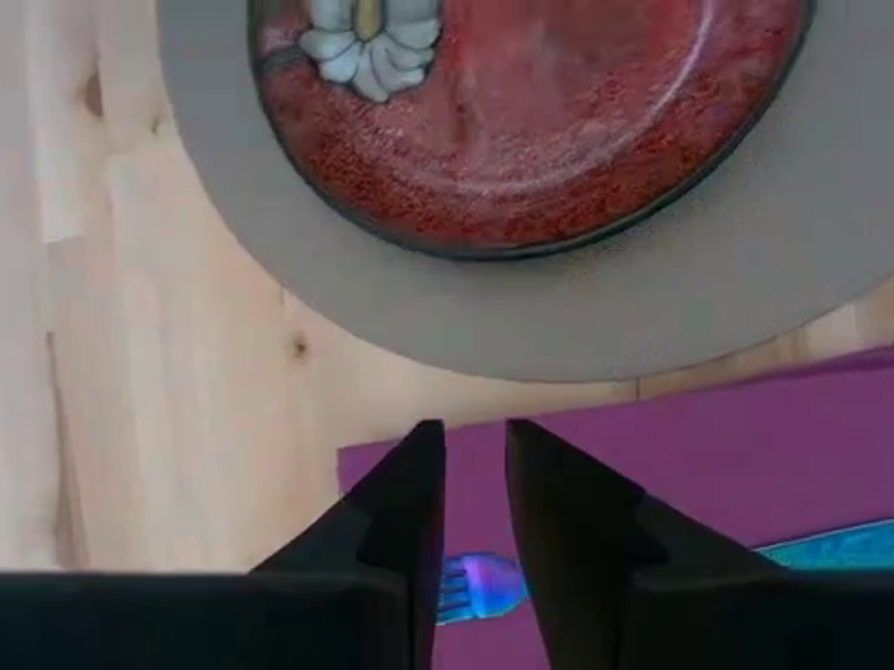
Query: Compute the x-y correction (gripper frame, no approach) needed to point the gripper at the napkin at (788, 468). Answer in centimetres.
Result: 12.0 cm right / 6.0 cm down
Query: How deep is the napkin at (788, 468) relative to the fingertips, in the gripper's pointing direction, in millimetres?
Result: roughly 88 mm
